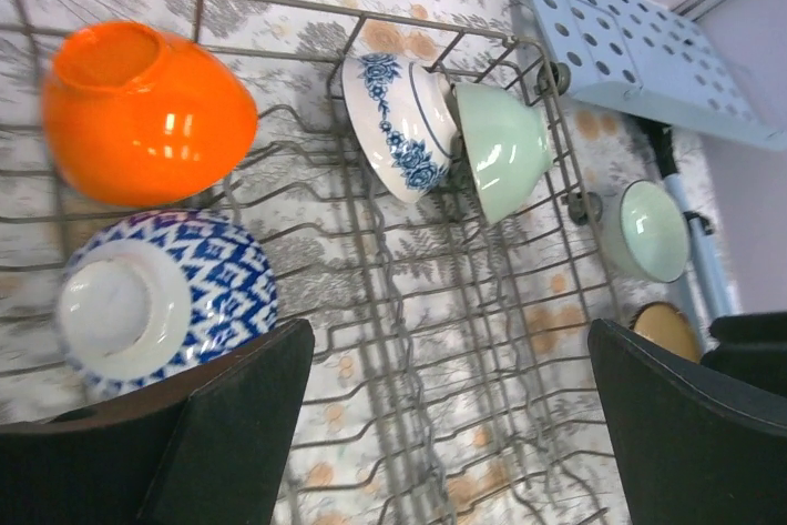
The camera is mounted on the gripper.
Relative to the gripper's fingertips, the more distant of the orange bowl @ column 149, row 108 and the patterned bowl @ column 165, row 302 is the orange bowl.
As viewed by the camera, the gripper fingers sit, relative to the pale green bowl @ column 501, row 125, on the left.
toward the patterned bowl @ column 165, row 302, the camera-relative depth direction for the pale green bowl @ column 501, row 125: closer
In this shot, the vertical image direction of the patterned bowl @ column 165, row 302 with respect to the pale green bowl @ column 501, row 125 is down.
